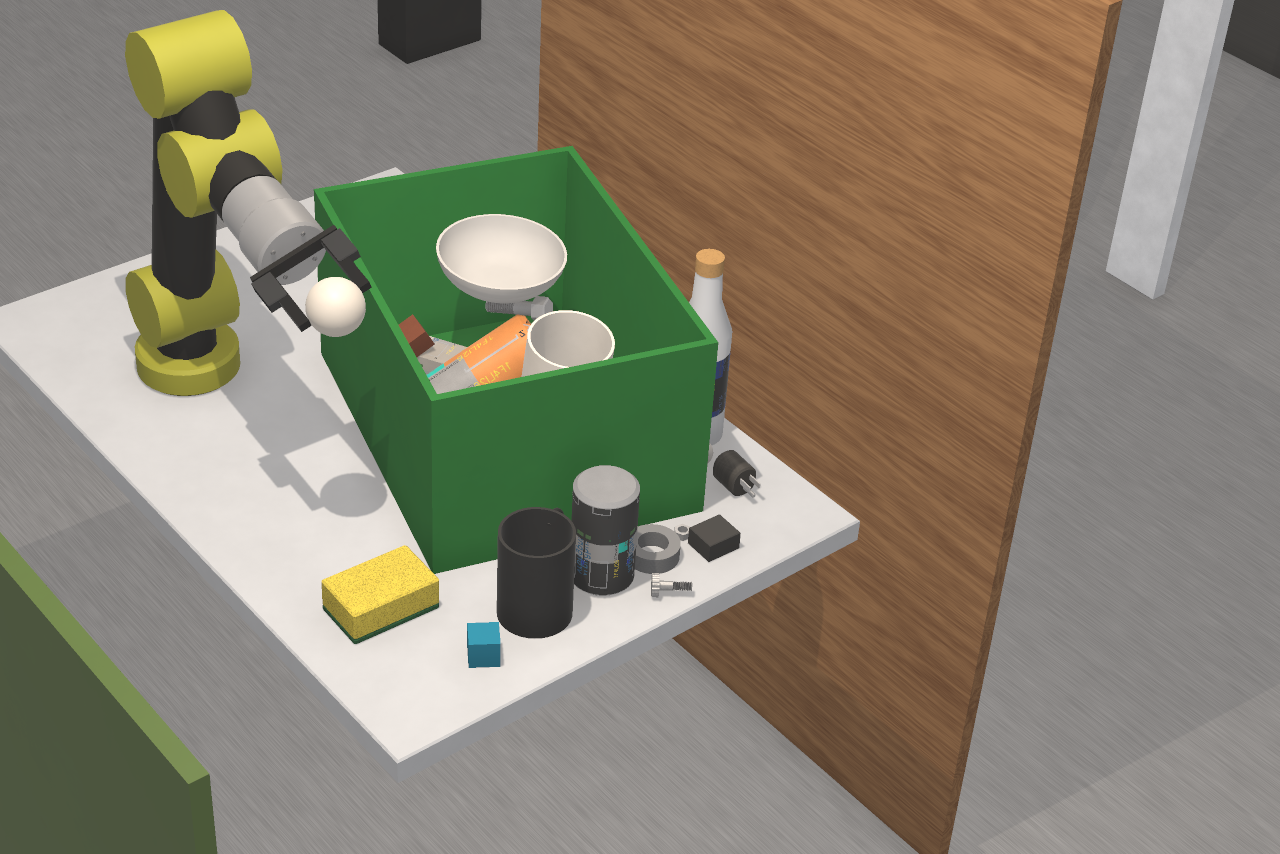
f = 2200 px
Operator: depth from camera for the sponge at (380,594)
Reply in plain English.
Robot: The camera sees the sponge at (380,594) at a depth of 2.14 m.
Operator: At what distance from the camera does the bolt at (667,585) appear? Reply in plain English.
Robot: In this image, the depth of the bolt at (667,585) is roughly 2.20 m.
Operator: Let me check the distance from the bolt at (667,585) to the point at (487,243). Reply in plain English.
Robot: The bolt at (667,585) and the point at (487,243) sit about 0.47 m from each other.
Operator: Estimate how far the charger at (735,473) lies from the sponge at (380,594) in the physical scene. Reply in plain English.
Robot: The Euclidean distance from the sponge at (380,594) to the charger at (735,473) measures 0.42 m.
Operator: Range to the charger at (735,473)? Reply in plain English.
Robot: The charger at (735,473) sits 2.32 m from the camera.
Operator: Which has more distance from the camera: the point at (487,243) or the point at (99,802)? Reply in plain English.
Robot: Of the two, the point at (99,802) and the point at (487,243), the farther is the point at (487,243).
Operator: Depth estimate for the point at (187,196), please. Reply in plain English.
Robot: Seen from the camera, the point at (187,196) lies at a depth of 2.18 m.
